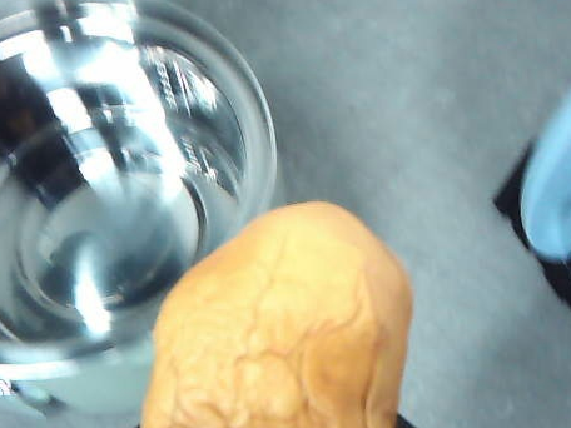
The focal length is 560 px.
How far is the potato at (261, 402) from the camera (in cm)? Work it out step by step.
True span ≈ 4.4 cm
Edges: (148, 392), (395, 416)
Span in pixels = √((395 - 148)² + (416 - 392)²) = 248 px
Depth = focal length · true span / span in pixels = 560 · 4.4 / 248 = 9.9 cm
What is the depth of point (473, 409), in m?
0.388
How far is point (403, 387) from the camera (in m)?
0.396
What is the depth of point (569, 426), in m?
0.381
